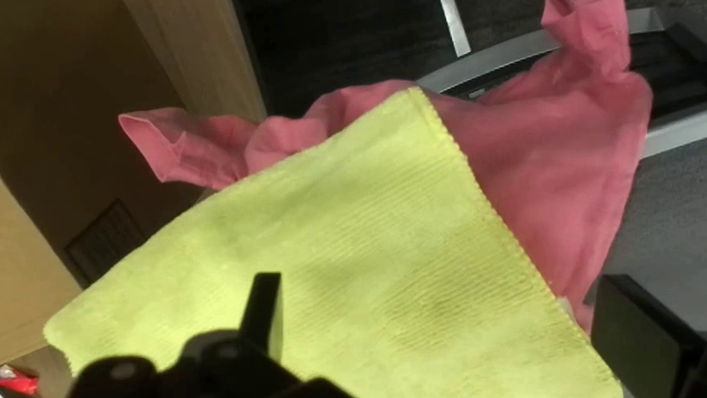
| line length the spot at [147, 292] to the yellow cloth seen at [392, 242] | 8cm. |
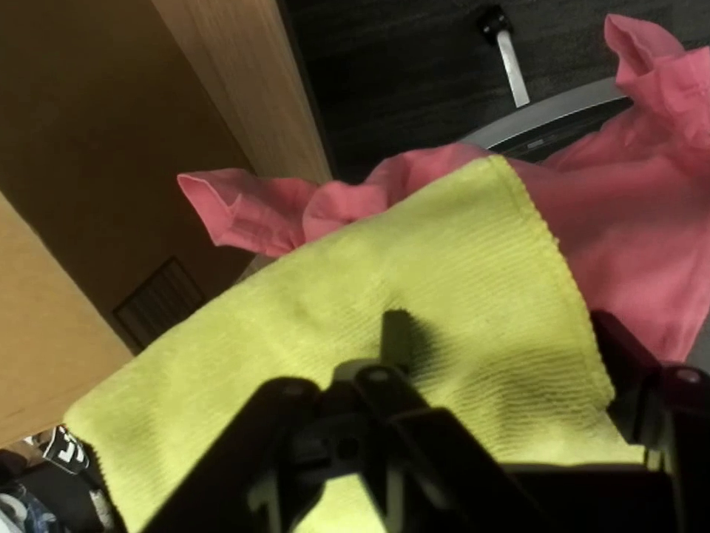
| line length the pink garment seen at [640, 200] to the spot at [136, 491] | 18cm. |
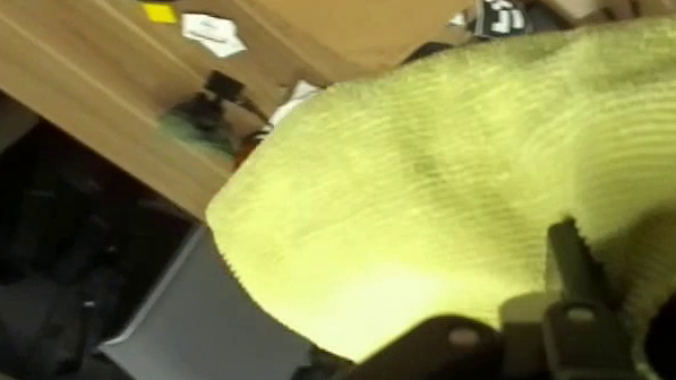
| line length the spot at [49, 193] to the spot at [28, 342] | 83cm. |
